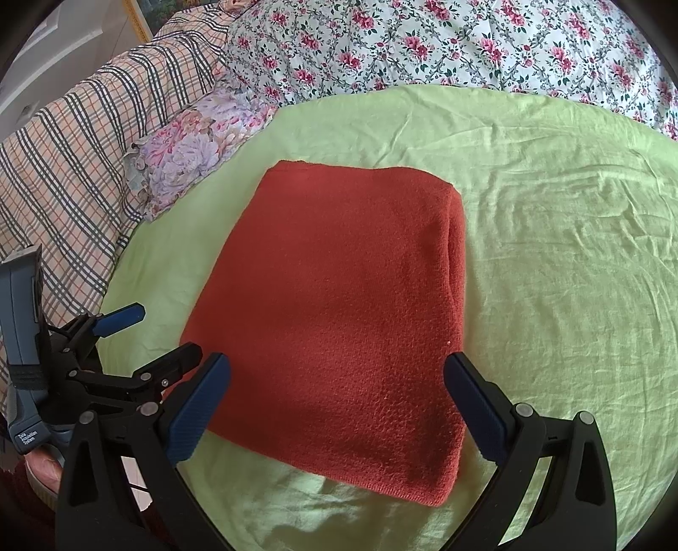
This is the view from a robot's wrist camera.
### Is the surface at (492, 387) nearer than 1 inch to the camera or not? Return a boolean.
false

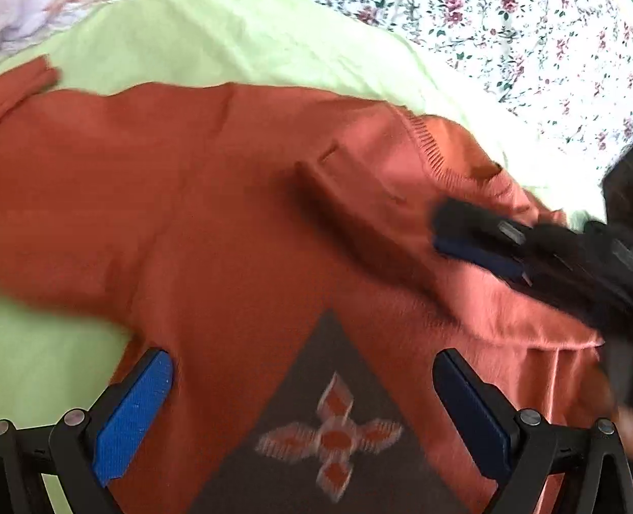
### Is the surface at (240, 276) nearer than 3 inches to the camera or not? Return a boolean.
false

